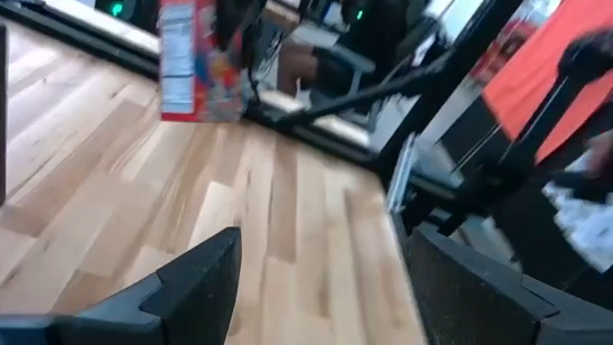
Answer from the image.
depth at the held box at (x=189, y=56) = 327 mm
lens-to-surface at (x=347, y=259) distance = 510 mm
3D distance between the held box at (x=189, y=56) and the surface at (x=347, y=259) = 334 mm
